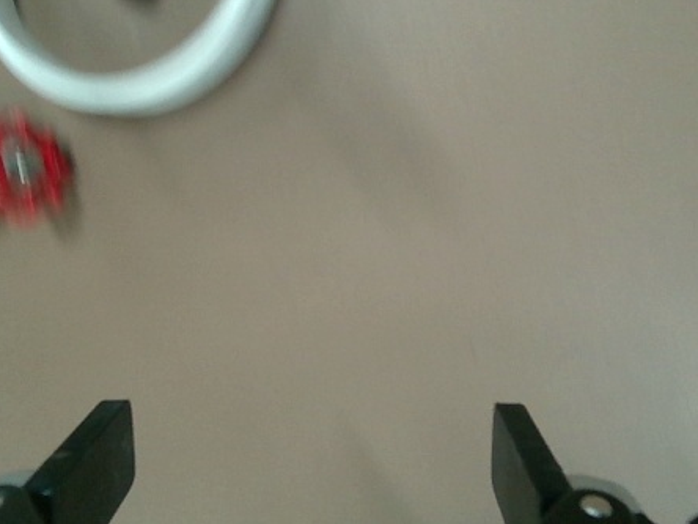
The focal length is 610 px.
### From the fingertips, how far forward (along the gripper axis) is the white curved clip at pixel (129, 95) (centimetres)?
13.1

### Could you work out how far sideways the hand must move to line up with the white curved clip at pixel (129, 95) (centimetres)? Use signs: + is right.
-9.4

